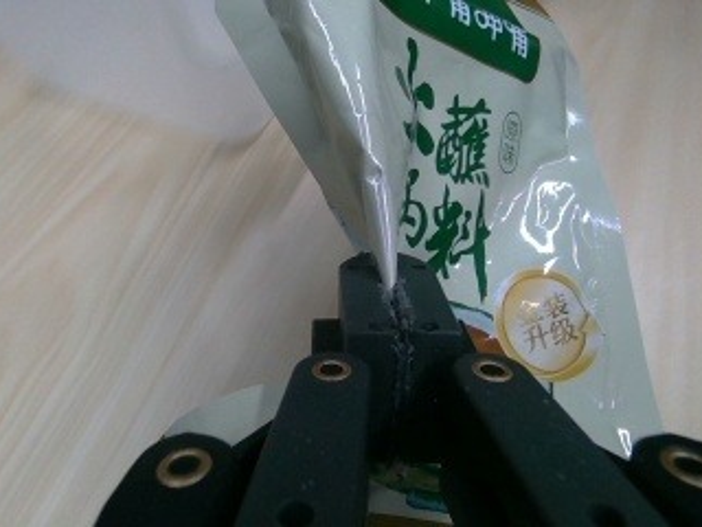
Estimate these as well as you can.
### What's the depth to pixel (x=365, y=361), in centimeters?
8.1 centimeters

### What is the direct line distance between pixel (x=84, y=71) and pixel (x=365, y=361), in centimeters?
23.3 centimeters

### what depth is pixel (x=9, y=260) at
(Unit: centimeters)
18.3 centimeters

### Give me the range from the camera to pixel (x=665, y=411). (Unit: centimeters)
17.1 centimeters

